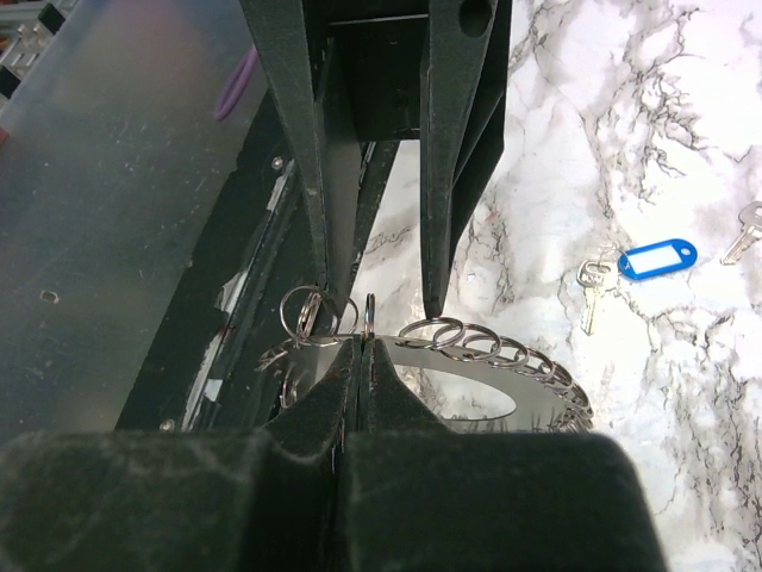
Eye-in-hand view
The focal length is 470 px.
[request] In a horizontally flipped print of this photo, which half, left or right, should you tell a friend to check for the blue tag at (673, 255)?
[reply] Left.
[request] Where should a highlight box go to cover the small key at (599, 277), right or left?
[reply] Right.
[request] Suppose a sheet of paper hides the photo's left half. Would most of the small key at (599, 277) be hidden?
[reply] No.
